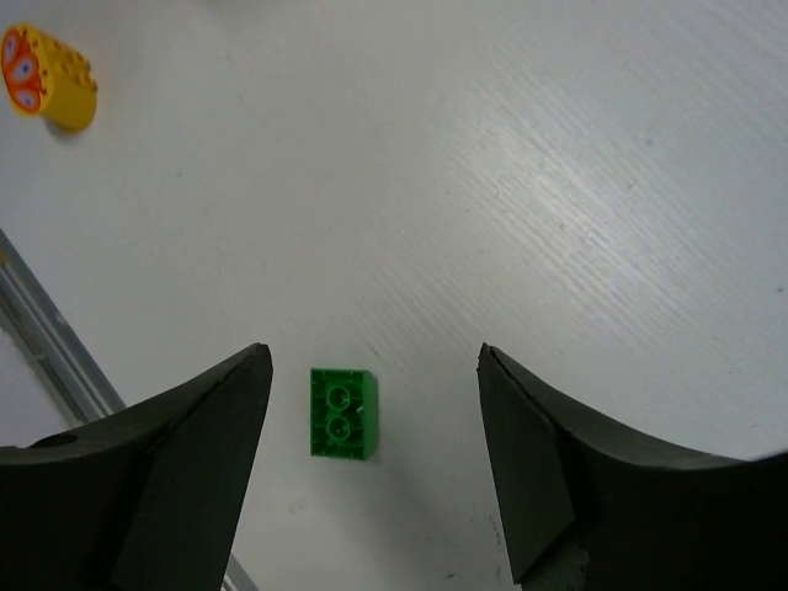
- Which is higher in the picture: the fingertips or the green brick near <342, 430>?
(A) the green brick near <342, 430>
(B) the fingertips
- (B)
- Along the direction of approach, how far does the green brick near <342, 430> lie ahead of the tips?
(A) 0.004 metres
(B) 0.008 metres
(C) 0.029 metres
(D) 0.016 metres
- (C)
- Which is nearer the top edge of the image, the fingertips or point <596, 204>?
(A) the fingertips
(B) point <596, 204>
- (B)
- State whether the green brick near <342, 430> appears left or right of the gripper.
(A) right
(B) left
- (B)
